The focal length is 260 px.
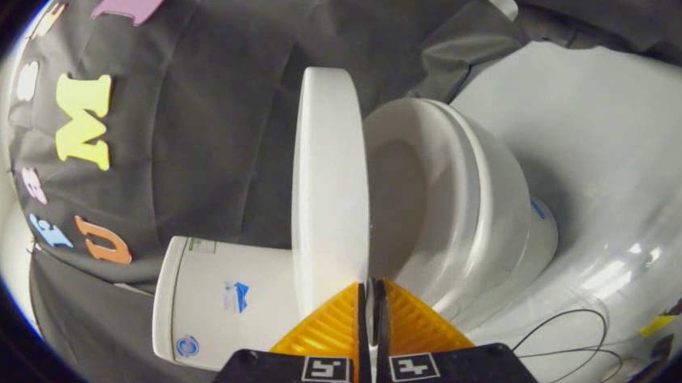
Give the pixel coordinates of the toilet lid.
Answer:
[330,189]

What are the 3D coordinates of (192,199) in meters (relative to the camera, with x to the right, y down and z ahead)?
(-0.612, 0.044, 0.947)

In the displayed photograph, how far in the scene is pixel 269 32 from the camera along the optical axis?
2.165 feet

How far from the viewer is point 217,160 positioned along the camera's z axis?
89.3 cm

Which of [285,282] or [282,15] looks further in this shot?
[282,15]

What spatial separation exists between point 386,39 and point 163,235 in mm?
1306

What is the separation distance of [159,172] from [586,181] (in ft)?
4.294

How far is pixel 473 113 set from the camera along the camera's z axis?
774 mm

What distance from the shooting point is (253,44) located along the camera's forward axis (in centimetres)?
67.3

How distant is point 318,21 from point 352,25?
114 mm

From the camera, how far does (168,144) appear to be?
2.559 feet

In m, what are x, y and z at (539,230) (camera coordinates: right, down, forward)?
(0.390, 0.095, 0.403)

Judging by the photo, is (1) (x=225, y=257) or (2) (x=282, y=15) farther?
(2) (x=282, y=15)

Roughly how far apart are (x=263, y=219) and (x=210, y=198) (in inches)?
10.48

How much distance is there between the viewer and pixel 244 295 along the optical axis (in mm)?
465

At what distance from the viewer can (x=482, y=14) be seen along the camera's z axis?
0.556 metres

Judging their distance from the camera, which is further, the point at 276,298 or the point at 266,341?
the point at 276,298

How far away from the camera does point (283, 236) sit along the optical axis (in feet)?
4.018
